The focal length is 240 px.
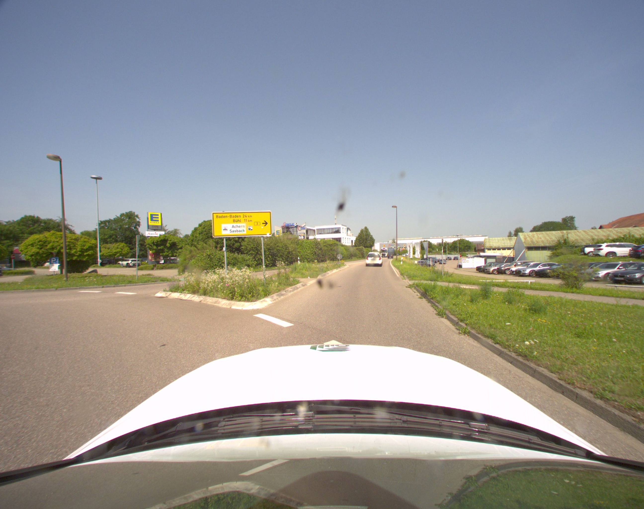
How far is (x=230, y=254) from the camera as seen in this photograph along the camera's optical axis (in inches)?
895

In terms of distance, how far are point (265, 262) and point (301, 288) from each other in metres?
15.3

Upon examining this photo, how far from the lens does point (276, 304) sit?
296 inches

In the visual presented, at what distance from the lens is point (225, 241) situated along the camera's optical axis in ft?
78.7

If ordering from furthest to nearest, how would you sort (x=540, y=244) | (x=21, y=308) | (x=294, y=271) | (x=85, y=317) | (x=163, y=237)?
(x=540, y=244), (x=163, y=237), (x=294, y=271), (x=21, y=308), (x=85, y=317)

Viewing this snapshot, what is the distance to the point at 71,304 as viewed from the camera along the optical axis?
850cm

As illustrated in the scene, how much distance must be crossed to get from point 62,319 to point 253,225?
6584 millimetres

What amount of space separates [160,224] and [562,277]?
44.6 metres

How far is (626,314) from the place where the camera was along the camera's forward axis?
6312 millimetres

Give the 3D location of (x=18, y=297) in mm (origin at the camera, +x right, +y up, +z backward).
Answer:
(-14139, -2014, -11069)

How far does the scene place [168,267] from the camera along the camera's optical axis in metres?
35.2

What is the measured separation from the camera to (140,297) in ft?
32.2

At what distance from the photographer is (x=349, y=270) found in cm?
1970

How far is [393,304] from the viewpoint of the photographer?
7.09 m

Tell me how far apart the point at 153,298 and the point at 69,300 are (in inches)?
133

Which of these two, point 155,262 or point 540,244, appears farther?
point 540,244

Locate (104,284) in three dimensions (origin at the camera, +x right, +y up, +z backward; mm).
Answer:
(-13594, -1925, -14774)

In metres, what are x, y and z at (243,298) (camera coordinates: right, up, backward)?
(-2.76, -1.49, -8.01)

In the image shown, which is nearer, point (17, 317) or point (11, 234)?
point (17, 317)

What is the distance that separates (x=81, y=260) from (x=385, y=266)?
1233 inches

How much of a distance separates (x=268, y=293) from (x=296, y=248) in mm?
23020

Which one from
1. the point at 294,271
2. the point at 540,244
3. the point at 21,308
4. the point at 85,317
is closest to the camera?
the point at 85,317

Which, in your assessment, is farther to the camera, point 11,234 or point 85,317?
point 11,234
